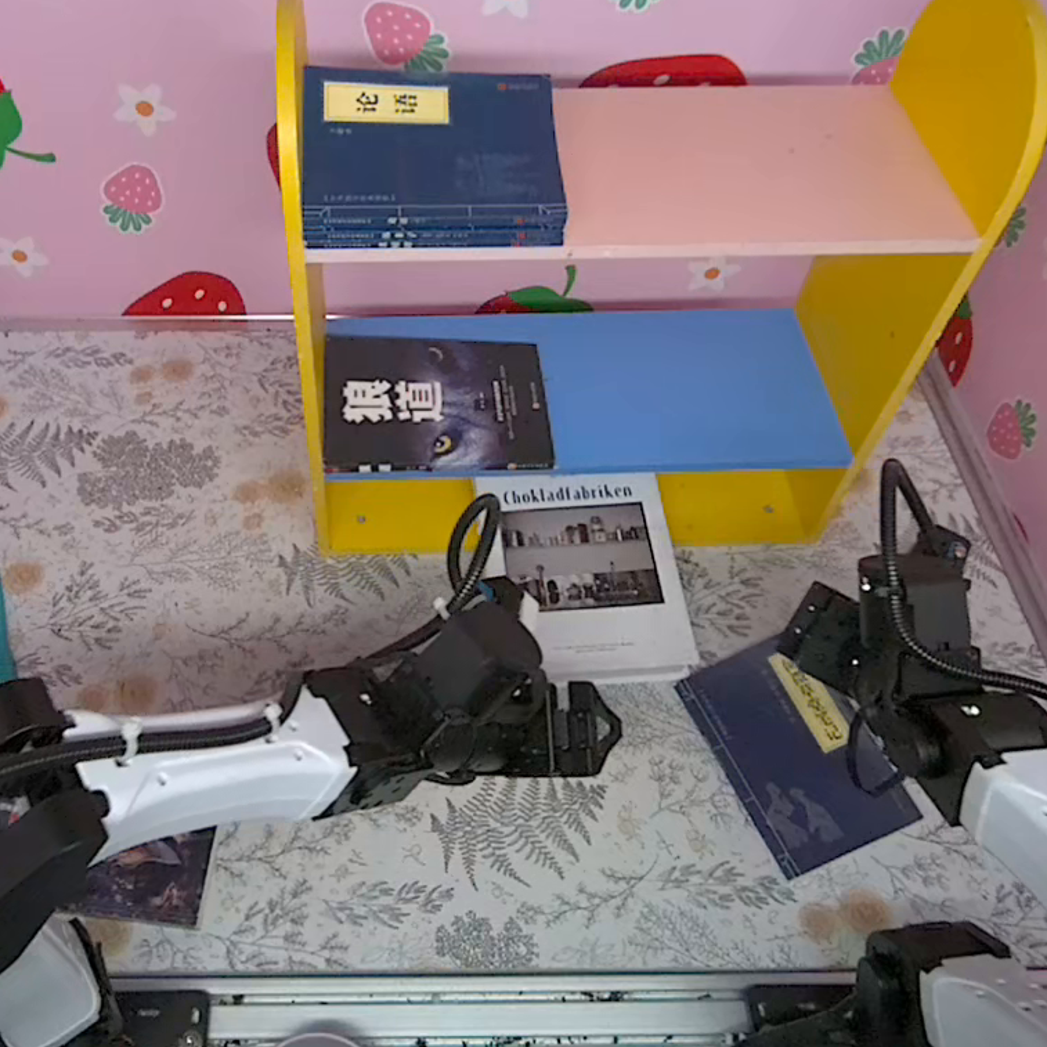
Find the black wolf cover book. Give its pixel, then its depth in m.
(396, 404), 0.953 m
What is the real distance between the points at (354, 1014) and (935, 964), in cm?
42.0
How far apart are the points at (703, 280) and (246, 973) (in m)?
0.903
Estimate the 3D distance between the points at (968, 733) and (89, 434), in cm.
88.8
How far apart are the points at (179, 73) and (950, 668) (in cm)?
85.4
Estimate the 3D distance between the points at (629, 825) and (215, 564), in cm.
46.4
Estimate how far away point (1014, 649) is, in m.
0.971
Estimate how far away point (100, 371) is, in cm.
120.1
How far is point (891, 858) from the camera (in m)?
0.845
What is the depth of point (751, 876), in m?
0.837
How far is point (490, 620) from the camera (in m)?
0.664
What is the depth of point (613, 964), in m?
0.791
